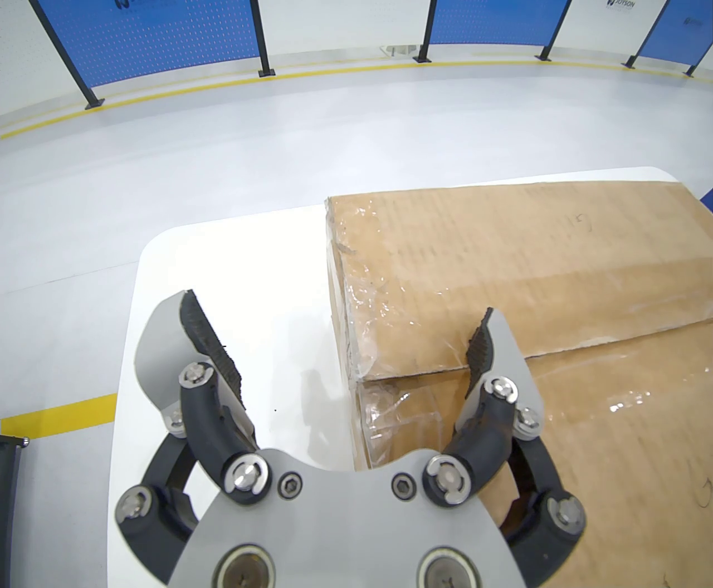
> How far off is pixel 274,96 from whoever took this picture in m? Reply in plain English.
2.0 meters from the camera.
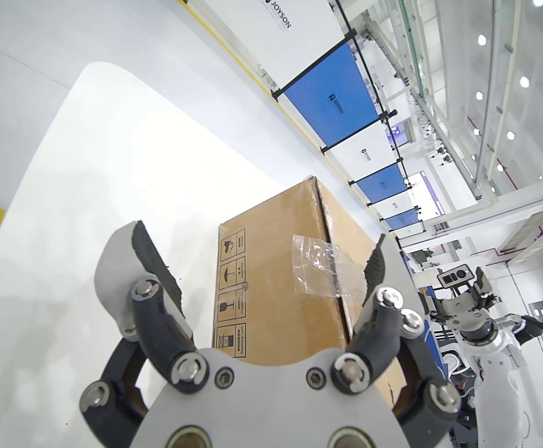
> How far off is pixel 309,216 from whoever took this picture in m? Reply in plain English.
0.2 meters from the camera.
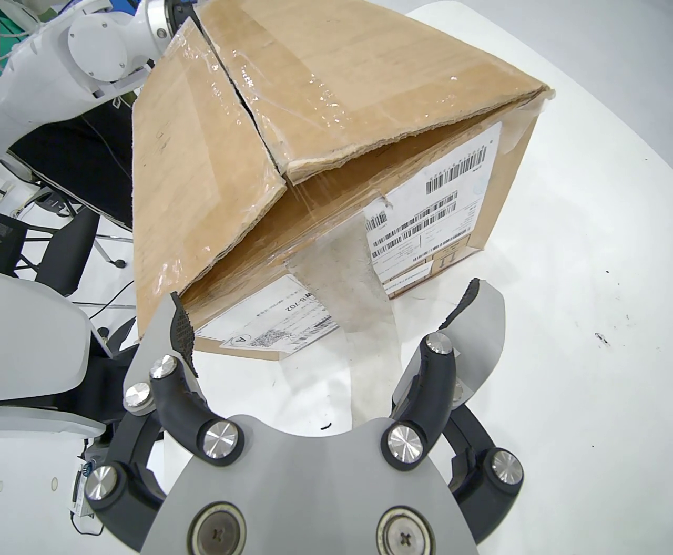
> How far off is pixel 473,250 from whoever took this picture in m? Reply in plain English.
0.2 meters from the camera.
